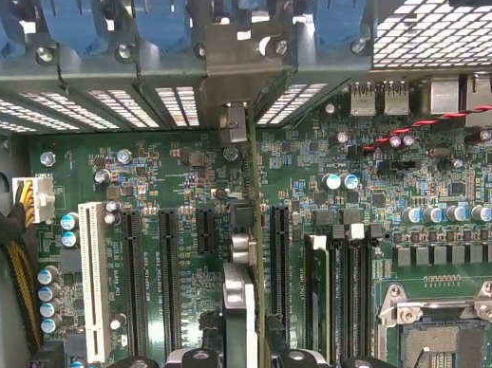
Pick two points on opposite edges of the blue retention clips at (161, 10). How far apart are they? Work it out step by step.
True size ≈ 1.1 cm
Endpoints: (135, 14), (185, 8)
Apparent size = √((185 - 135)² + (14 - 8)²) = 50 px
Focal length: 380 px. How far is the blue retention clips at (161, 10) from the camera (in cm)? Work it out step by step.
Distance from the camera = focal length · true size / apparent size = 380 · 1.1 / 50 = 8.4 cm
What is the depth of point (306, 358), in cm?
10.3
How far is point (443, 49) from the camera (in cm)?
14.8
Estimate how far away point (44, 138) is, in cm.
20.3
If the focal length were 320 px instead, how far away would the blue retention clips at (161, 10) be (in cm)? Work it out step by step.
Distance from the camera = focal length · true size / apparent size = 320 · 1.1 / 50 = 7.0 cm
